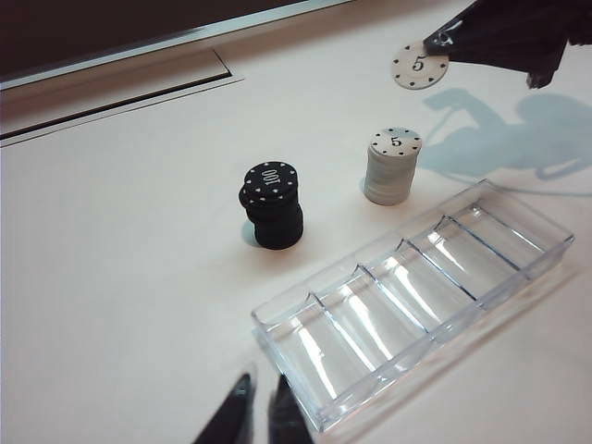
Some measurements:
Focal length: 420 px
Tell me the distance from the viewpoint to the chip seen at (419, 66).
[a] 0.285 meters
[b] 0.463 meters
a
Guess how far the point at (206, 402) is from the lens.
[a] 0.241 meters
[b] 0.027 meters
[c] 0.115 meters
[d] 0.055 meters
a
Estimate the distance between the camera and the point at (210, 151).
[a] 1.425 meters
[b] 0.773 meters
[c] 2.628 meters
[d] 0.419 meters
d
camera to the point at (235, 62) longer than camera to the point at (461, 380)?
[a] No
[b] Yes
b
distance camera the point at (257, 19)
[a] 1.281 meters
[b] 0.914 meters
[c] 0.652 meters
[d] 0.465 meters
c
